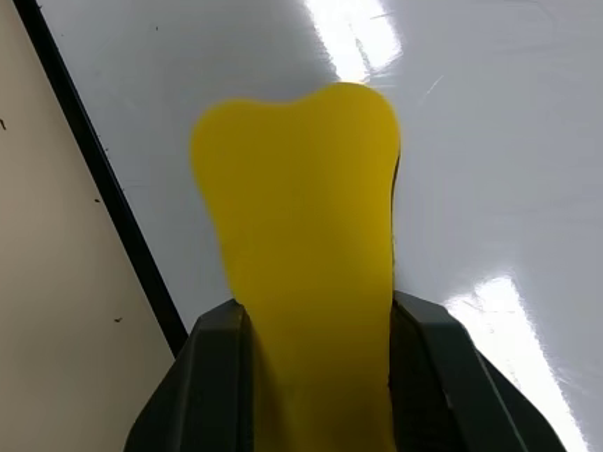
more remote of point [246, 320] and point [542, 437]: Point [246, 320]
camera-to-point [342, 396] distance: 90 millimetres
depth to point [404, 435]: 85 millimetres
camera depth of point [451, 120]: 113 millimetres
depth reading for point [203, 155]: 91 millimetres
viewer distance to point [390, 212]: 91 millimetres
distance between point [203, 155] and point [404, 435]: 55 millimetres
